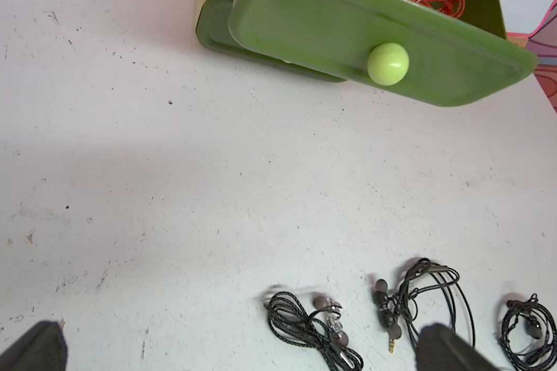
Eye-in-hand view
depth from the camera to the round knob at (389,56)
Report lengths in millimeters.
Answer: 207
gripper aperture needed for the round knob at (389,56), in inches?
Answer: 0.9
